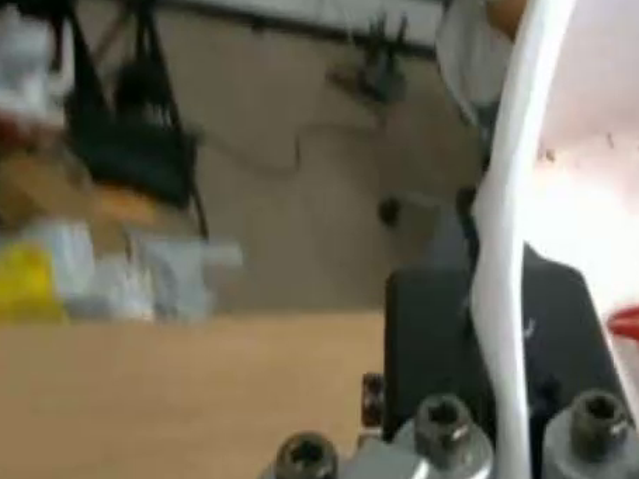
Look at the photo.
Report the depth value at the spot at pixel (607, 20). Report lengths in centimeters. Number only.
17.7
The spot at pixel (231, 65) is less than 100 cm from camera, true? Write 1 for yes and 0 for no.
0
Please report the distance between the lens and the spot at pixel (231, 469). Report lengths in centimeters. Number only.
55.1
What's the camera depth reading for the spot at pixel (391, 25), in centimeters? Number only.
309.6
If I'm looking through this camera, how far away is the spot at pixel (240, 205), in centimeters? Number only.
218.8
